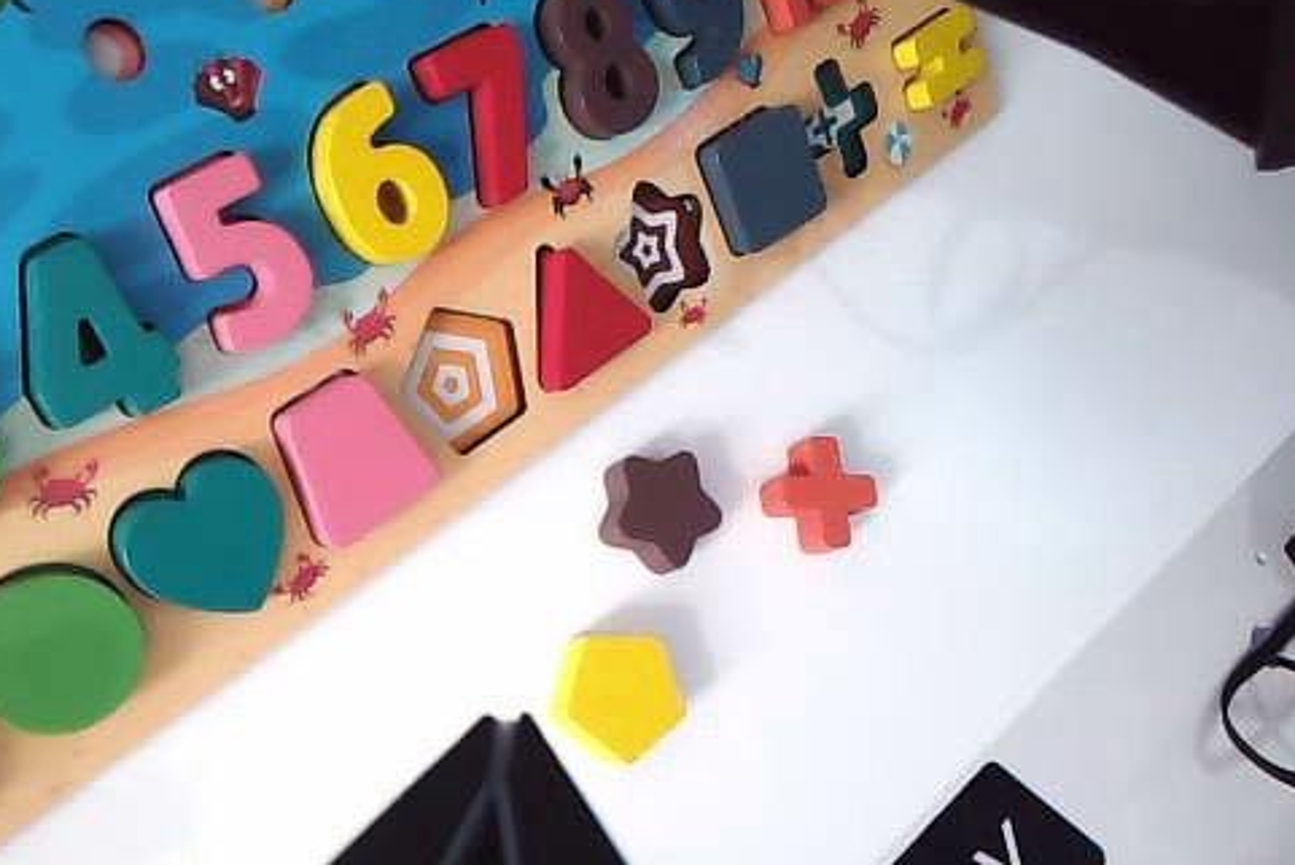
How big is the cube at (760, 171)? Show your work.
Actual span ≈ 3.5 cm
Opposite edges: (742, 120), (785, 236)
Apparent span = √((785 − 742)² + (236 − 120)²) = 124 px
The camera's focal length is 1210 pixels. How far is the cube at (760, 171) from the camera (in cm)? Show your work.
Distance from the camera = focal length × actual span / apparent span = 1210 × 3.5 / 124 = 34.2 cm
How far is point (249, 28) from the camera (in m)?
0.269
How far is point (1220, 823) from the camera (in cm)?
49.0
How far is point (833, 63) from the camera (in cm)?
37.4
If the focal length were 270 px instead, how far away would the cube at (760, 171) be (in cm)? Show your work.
Distance from the camera = focal length × actual span / apparent span = 270 × 3.5 / 124 = 7.6 cm
